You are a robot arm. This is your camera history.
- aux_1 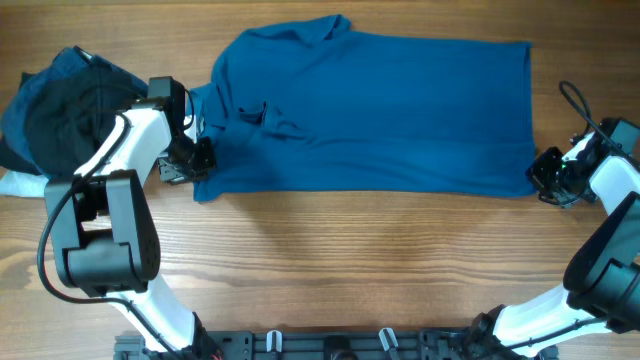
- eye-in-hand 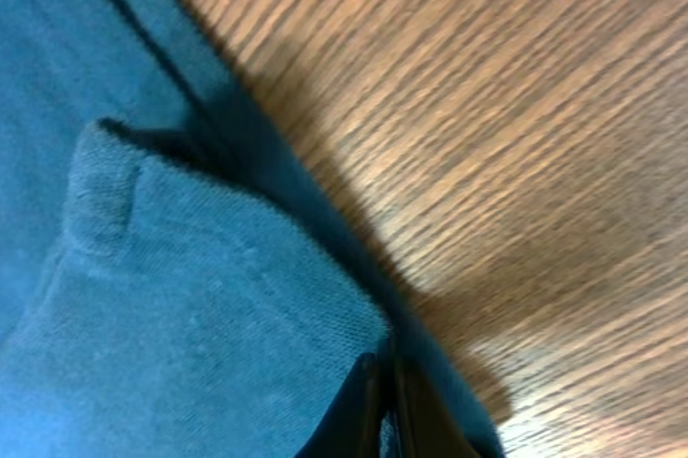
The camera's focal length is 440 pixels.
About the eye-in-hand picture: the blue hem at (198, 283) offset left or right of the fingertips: left by 0.051 meters
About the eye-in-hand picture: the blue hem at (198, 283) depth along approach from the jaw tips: 0.024 meters
